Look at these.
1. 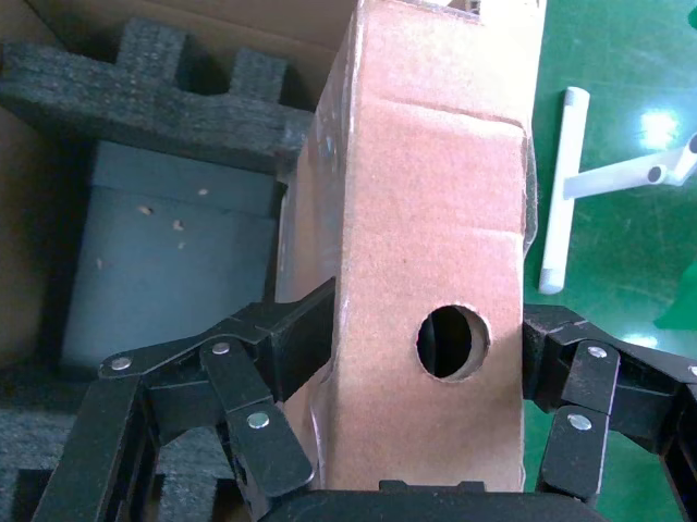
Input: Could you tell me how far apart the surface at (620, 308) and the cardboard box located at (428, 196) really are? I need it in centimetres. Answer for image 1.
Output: The distance is about 126.6 cm.
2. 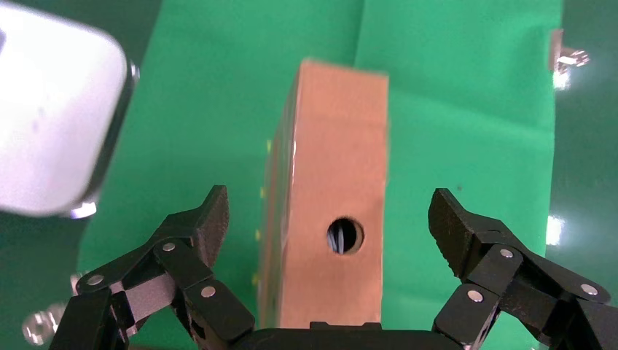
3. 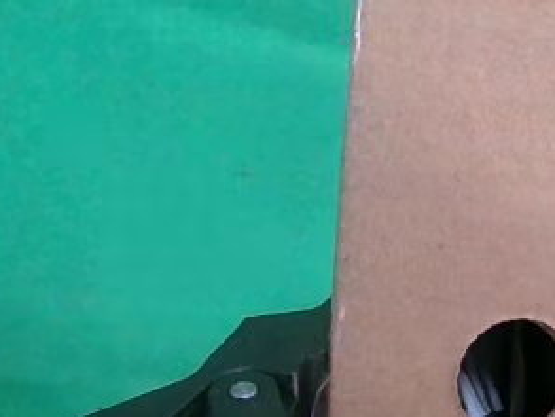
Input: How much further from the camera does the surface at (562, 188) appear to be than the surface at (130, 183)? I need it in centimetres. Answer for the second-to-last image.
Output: That's about 9.6 cm.
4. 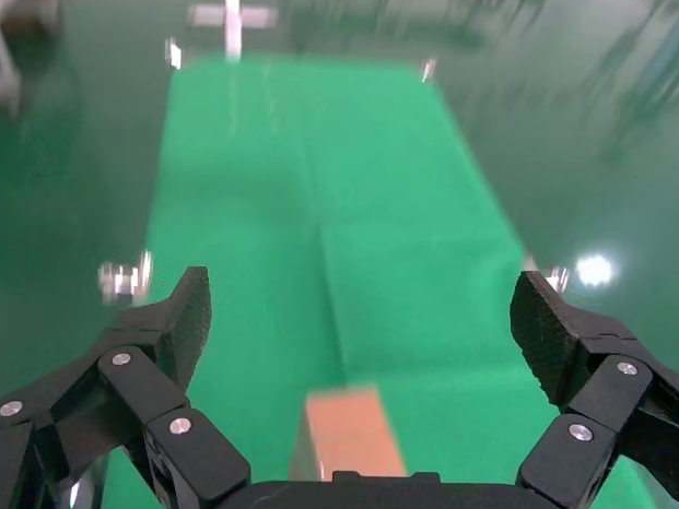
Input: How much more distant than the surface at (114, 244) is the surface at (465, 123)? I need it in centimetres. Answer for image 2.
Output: The surface at (465, 123) is 8.7 cm farther back.
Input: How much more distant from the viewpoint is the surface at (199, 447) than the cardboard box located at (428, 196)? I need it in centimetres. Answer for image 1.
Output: It's 24.7 cm farther away.
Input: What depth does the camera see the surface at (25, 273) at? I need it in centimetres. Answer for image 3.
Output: About 56.4 cm.
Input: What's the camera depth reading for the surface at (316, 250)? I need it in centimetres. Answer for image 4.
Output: The surface at (316, 250) sits about 69.5 cm away.
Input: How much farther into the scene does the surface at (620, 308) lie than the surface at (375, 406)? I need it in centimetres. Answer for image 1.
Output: It's 106.2 cm deeper.
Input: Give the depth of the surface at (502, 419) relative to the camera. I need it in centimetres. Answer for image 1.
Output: I'd say 12.1 cm.
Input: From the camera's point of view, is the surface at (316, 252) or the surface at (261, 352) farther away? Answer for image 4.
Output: The surface at (316, 252).
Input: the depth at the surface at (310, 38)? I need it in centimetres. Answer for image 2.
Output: Maybe 43.3 cm.
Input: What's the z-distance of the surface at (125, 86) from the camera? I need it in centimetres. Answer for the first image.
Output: Its depth is about 37.2 cm.
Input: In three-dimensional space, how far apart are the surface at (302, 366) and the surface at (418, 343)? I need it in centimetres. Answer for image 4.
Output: My estimate is 14.8 cm.
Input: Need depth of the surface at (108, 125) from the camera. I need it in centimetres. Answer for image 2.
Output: Somewhere near 37.9 cm.
